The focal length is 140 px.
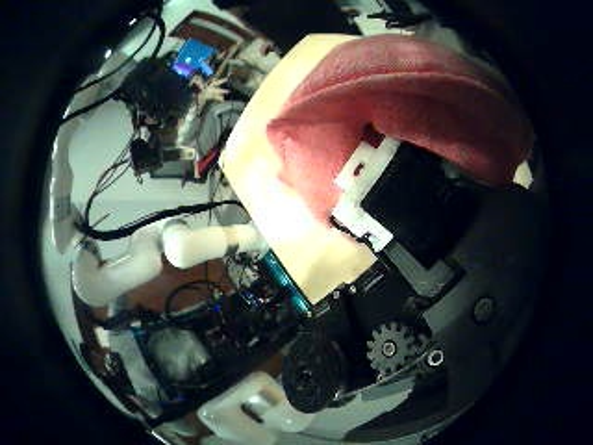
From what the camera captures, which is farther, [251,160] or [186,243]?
[251,160]

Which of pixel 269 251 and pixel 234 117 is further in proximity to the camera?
pixel 234 117

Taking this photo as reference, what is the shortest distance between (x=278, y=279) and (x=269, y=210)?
0.825ft

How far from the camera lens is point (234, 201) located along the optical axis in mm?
552

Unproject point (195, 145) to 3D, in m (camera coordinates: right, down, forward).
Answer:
(-0.892, -0.678, 1.035)

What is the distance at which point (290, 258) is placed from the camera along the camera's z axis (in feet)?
1.278

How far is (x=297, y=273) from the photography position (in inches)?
14.82

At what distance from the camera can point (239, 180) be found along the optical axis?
513mm

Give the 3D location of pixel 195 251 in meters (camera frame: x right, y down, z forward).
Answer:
(-0.236, 0.080, 0.295)

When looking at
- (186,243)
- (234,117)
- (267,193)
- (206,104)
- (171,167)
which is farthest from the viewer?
(171,167)

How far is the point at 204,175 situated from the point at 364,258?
5.585 feet

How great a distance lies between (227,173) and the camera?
57.0 cm

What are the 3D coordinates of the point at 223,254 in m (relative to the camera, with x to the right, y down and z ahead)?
(-0.199, 0.105, 0.374)

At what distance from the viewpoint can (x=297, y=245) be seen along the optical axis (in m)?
0.373

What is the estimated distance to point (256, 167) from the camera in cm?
45.6

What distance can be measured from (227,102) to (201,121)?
27.6 centimetres

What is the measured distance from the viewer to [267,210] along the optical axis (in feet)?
1.413

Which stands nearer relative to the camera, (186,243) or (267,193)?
(186,243)

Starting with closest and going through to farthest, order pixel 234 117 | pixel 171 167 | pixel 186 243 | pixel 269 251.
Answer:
pixel 186 243 → pixel 269 251 → pixel 234 117 → pixel 171 167

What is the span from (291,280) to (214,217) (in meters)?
1.946

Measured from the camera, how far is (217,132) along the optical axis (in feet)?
3.497

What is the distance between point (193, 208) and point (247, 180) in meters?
0.209

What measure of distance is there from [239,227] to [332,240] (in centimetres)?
29.1
